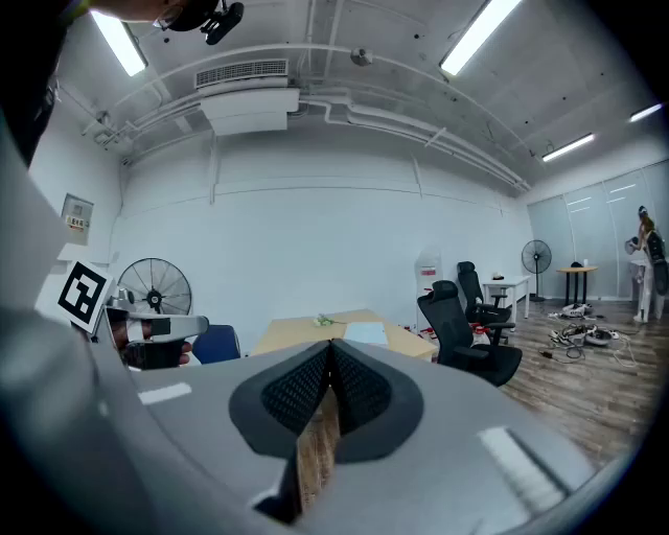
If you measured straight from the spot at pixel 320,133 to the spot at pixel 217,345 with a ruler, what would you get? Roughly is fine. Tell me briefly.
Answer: Around 10 ft.
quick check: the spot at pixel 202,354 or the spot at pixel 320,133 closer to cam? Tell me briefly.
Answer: The spot at pixel 202,354 is nearer.
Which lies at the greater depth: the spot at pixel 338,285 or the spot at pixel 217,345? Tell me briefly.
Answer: The spot at pixel 338,285 is more distant.
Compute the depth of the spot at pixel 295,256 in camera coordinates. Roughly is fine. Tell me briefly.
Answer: About 6 ft from the camera.
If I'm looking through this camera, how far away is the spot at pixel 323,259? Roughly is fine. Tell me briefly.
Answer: Roughly 6 ft from the viewpoint.
